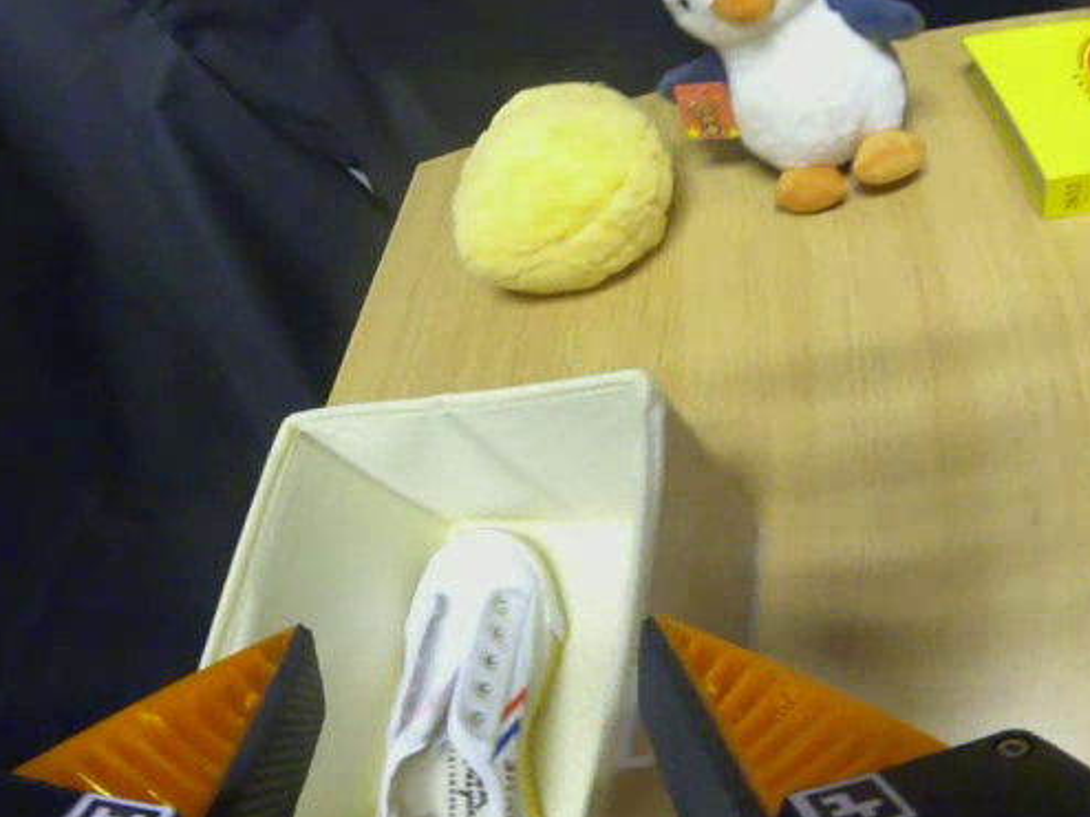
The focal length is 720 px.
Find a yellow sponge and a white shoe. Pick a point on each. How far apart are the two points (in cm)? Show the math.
Yellow sponge: at (563, 195), depth ≈ 44.1 cm
White shoe: at (486, 625), depth ≈ 32.3 cm
Gap in the image plane ≈ 26.6 cm
Depth gap = 44.1 - 32.3 = 11.8 cm
Straight-line distance = √(gap in the image plane² + depth gap²) = √(26.6² + 11.8²) = 29.1 cm
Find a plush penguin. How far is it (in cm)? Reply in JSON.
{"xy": [799, 40], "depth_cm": 37.2}
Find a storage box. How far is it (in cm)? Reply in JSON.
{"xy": [563, 460], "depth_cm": 29.9}
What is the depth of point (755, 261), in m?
0.450
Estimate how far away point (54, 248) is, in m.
0.773
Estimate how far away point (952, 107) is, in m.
0.416
